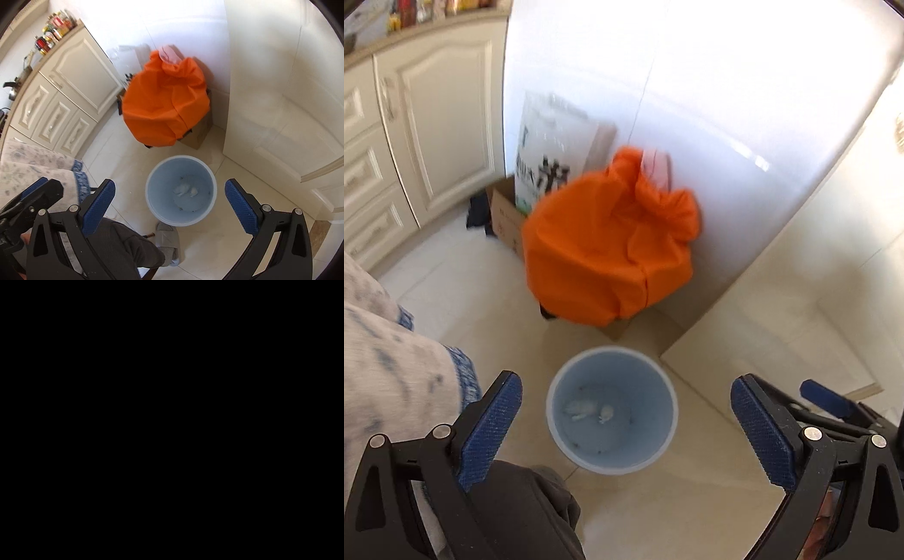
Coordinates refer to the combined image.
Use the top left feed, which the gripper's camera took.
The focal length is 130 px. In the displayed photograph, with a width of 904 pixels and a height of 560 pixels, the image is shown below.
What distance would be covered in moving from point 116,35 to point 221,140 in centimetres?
79.7

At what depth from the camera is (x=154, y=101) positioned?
0.462 meters

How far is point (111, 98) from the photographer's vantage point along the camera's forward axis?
0.958m

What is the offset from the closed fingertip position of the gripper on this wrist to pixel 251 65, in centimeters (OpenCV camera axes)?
(14.6, -17.3, 4.5)

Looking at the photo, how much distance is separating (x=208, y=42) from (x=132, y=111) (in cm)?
34.7

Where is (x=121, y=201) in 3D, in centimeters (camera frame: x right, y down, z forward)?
(-29.4, 37.3, 72.4)

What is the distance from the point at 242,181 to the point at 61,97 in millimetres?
1175

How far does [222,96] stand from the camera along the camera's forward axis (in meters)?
0.482

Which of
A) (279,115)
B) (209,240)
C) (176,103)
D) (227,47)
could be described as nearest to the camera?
(279,115)

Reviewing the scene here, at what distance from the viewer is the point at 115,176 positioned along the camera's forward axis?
2.653 feet

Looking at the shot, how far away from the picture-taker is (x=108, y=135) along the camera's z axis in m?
0.975

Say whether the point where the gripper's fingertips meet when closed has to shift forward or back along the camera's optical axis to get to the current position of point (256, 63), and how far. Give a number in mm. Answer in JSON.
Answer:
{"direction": "forward", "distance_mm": 33}

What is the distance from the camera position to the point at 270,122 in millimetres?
248

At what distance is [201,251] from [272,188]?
48.4 centimetres

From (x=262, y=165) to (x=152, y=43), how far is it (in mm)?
664

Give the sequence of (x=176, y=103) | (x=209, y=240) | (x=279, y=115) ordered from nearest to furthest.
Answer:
(x=279, y=115) → (x=176, y=103) → (x=209, y=240)

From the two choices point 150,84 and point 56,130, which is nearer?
point 150,84

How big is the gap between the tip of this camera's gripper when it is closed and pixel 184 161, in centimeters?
35.9

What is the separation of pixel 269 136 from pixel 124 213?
814 mm

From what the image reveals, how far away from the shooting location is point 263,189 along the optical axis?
1.682 ft

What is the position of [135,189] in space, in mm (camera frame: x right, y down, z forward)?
(-194, 283, 733)

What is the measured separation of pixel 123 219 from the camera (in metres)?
0.673

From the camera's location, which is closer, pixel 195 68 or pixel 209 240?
pixel 195 68

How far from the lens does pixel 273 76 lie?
15.4cm

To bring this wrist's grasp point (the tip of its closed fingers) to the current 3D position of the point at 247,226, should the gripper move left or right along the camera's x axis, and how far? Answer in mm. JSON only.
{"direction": "right", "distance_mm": 50}

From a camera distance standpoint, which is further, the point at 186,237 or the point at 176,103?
the point at 186,237

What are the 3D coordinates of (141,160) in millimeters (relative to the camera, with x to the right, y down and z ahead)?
(-171, 113, 801)
